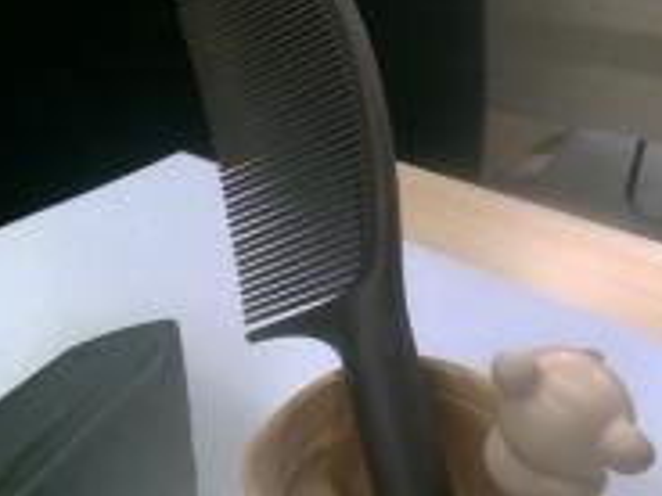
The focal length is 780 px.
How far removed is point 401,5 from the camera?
1.189m

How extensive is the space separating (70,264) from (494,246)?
223 mm

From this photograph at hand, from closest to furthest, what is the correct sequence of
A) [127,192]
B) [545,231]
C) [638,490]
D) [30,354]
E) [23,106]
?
[638,490] → [30,354] → [545,231] → [127,192] → [23,106]

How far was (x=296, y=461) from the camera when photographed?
18.7 cm

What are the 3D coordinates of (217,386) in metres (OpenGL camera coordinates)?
(-0.044, -0.056, -0.326)

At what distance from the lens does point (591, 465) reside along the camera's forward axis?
0.138 meters

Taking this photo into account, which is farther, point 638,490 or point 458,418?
point 638,490

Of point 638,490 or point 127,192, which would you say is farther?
point 127,192

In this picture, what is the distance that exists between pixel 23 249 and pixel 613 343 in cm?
32.6

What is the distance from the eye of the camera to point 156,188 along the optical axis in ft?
1.674

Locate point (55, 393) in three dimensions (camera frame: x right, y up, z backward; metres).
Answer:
(-0.024, -0.013, -0.076)

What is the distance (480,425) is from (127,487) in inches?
4.72

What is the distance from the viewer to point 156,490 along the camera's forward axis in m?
0.085

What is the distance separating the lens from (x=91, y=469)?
7.2 centimetres

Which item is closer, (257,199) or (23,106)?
(257,199)

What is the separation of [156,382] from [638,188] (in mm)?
1933

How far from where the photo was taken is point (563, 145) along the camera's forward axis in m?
2.129

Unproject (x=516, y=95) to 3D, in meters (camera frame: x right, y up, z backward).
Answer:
(0.407, 0.336, -1.691)

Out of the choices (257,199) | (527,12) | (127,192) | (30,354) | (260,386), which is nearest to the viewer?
(257,199)

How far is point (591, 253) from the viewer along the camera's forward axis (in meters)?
0.402

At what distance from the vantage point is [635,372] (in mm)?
284

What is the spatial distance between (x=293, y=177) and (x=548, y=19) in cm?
147.4

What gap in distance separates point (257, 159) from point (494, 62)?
5.167ft
